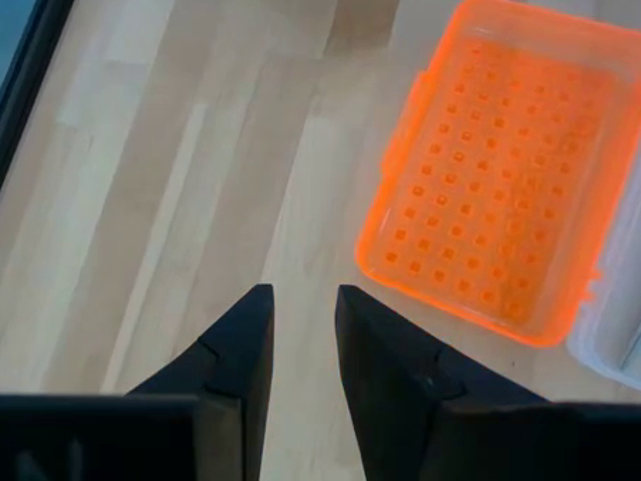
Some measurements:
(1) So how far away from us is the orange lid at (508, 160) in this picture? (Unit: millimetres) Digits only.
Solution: 318
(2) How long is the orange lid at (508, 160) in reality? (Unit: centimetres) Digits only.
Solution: 22.0
